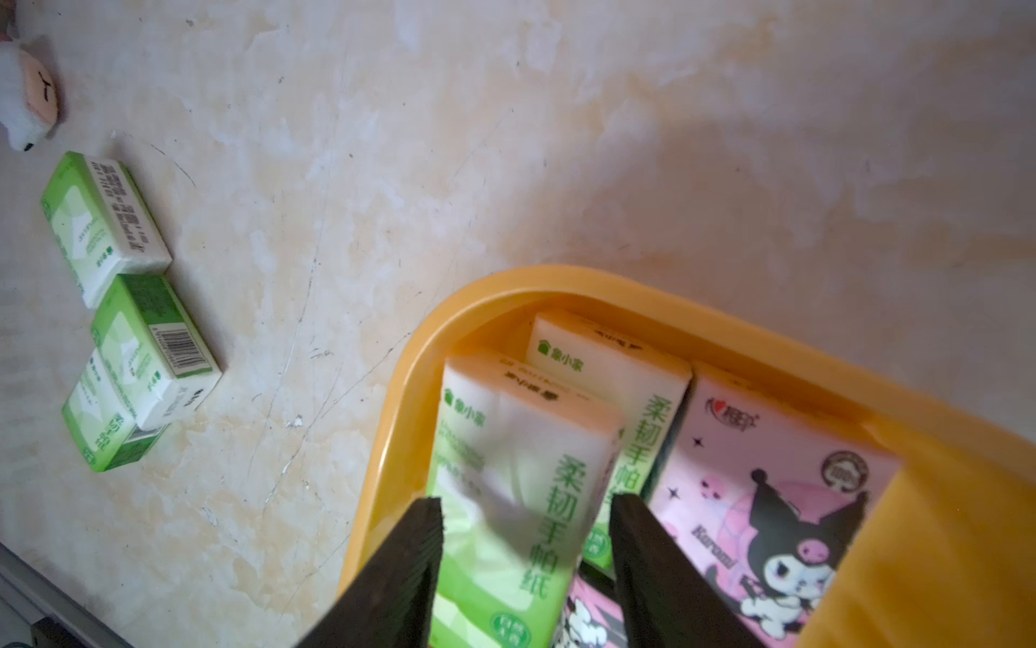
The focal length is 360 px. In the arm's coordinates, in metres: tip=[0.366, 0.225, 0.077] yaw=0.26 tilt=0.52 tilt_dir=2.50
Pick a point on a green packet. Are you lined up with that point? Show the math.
Green packet: at (505, 478)
Spot straight below the gripper: (522, 523)
Offset right in the image ≈ -0.004 m
Offset up in the image ≈ 0.010 m
Image right, in the arm's axes = (cos(yaw), sin(yaw)) = (cos(0.26), sin(0.26)) = (0.966, 0.257)
Image up, in the arm's axes = (-sin(yaw), cos(yaw)) = (-0.257, 0.966)
Move = offset right × image right + offset up × image up = -0.004 × (0.966, 0.257) + 0.010 × (-0.257, 0.966) = (-0.006, 0.009) m
New position = tip + move = (0.366, 0.225) + (-0.006, 0.009) = (0.360, 0.234) m
Distance to move = √((-0.006)² + 0.009²) = 0.011 m
Lined up (within 0.02 m)? 0.011 < 0.02, so yes
